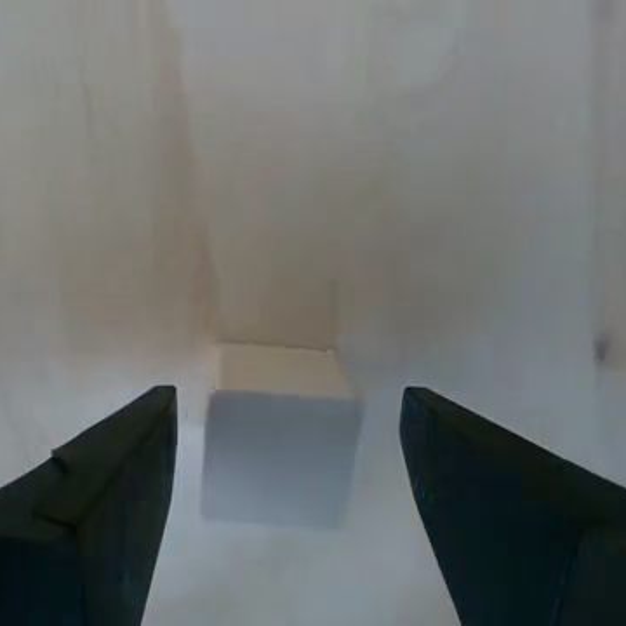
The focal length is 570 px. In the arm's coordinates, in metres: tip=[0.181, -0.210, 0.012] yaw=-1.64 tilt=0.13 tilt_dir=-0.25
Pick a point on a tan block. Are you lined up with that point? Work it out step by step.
Tan block: pixel (279, 454)
Going straight down, the gripper lands at: (298, 412)
Gap right in the image ≈ -0.003 m
Gap up in the image ≈ -0.009 m
Image right, in the arm's axes = (cos(yaw), sin(yaw)) = (cos(-1.64), sin(-1.64)) = (-0.069, -0.998)
Image up, in the arm's axes = (-sin(yaw), cos(yaw)) = (0.998, -0.069)
Move = gap right × image right + gap up × image up = -0.003 × (-0.069, -0.998) + (-0.009) × (0.998, -0.069) = (-0.009, 0.004) m
New position = tip + move = (0.181, -0.210) + (-0.009, 0.004) = (0.172, -0.206) m
Distance to move = √((-0.009)² + 0.004²) = 0.010 m
Lined up (within 0.02 m)? 0.010 < 0.02, so yes
